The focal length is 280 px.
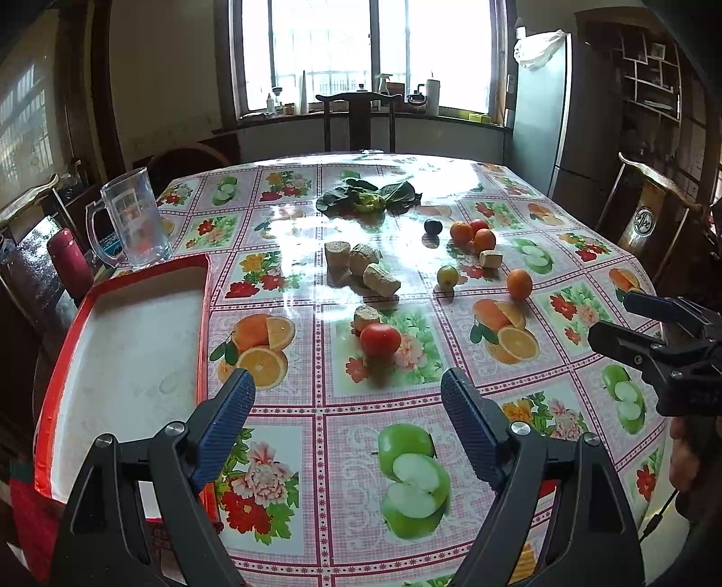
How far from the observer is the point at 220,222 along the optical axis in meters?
0.442

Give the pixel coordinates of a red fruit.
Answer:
(480, 223)

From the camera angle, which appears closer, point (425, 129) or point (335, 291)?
point (335, 291)

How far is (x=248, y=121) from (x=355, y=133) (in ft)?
2.162

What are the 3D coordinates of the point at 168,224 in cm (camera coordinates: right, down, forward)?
(-33.0, -13.4, 42.8)

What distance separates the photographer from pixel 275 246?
1.250ft

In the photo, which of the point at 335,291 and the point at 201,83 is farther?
the point at 201,83

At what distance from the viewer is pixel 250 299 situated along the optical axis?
0.984 feet

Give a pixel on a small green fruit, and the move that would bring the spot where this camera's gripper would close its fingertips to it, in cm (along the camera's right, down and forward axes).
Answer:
[447,275], offset (11.3, -5.8, 16.5)

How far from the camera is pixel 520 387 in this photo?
0.204 meters

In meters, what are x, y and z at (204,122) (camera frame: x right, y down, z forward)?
(-0.872, -1.068, 1.296)

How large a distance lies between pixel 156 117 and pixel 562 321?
2071 mm

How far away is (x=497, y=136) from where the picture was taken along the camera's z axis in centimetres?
144.2

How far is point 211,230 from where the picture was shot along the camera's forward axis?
42.9 centimetres

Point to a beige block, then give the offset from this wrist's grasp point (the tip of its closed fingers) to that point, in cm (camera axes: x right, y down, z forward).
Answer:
(491, 259), offset (18.9, -8.2, 19.6)

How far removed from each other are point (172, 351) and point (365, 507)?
22.7cm

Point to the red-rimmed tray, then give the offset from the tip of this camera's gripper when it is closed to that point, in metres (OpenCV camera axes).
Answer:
[135,342], offset (-0.238, 0.018, 0.113)

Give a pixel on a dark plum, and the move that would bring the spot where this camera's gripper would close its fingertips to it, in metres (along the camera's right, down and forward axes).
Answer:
(432,226), offset (0.127, -0.137, 0.256)

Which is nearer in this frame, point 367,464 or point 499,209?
point 367,464

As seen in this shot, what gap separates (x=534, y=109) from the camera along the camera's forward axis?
1.089 metres

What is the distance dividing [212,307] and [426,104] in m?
1.748

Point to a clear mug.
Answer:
[131, 221]

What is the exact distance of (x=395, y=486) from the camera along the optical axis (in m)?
0.154
